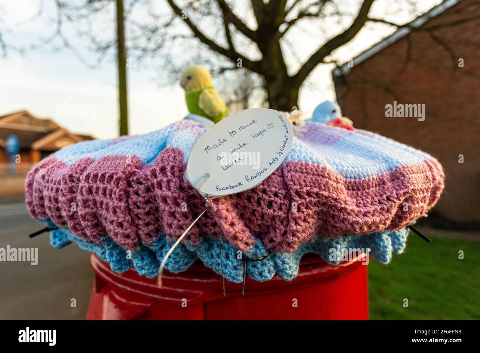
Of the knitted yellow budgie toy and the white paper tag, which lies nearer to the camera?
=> white paper tag
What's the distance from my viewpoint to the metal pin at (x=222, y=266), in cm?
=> 43.6
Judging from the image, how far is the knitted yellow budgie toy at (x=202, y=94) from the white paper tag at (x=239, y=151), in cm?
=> 26.5
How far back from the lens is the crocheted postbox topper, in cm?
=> 42.6
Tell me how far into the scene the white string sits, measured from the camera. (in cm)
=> 37.7
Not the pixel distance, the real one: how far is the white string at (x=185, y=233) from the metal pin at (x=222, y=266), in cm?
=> 8.7
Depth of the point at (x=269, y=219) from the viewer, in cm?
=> 41.8
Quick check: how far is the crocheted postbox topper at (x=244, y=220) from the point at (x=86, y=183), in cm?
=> 21.8
